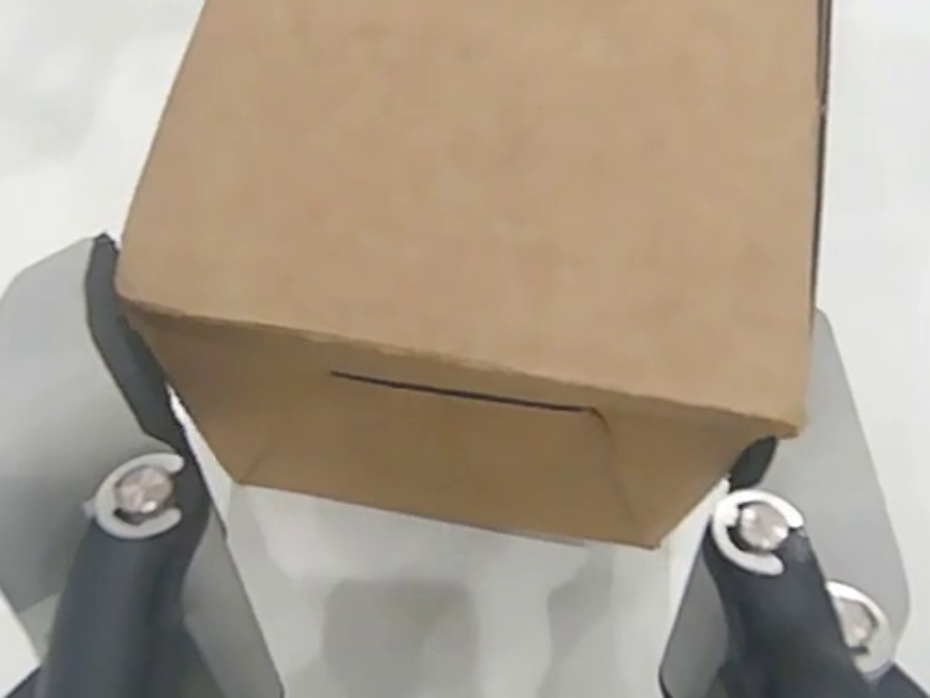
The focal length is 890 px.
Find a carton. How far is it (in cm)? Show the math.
Pixel: (490, 120)
Endpoints: (151, 148), (817, 239)
Apparent size = √((817 − 151)² + (239 − 148)²) = 672 px
True size ≈ 7.8 cm
Depth = focal length × true size ÷ apparent size = 890 × 7.8 ÷ 672 = 10.3 cm
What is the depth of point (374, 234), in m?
0.098
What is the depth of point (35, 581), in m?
0.085
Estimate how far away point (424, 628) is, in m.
0.162
